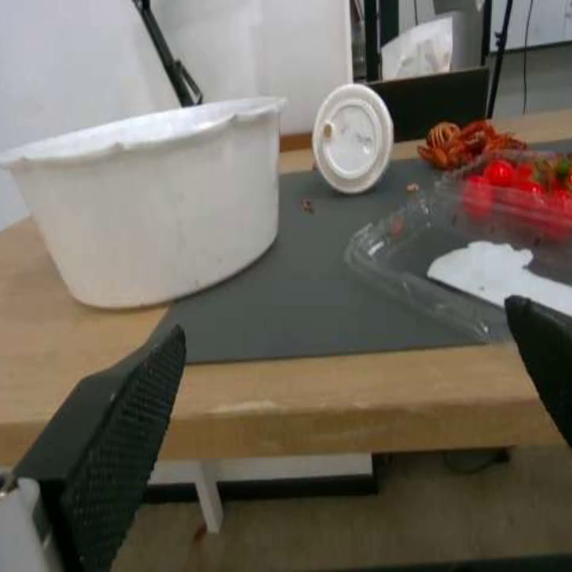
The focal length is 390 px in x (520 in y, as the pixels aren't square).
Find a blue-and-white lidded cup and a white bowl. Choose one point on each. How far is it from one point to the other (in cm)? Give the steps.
Blue-and-white lidded cup: at (353, 139), depth ≈ 41.6 cm
White bowl: at (151, 199), depth ≈ 24.5 cm
Gap across the image ≈ 16.5 cm
Depth gap = 41.6 - 24.5 = 17.1 cm
Total distance = √(gap across the image² + depth gap²) = √(16.5² + 17.1²) = 23.8 cm
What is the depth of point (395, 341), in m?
0.211
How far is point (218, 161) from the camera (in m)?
0.261
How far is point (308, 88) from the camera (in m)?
0.740
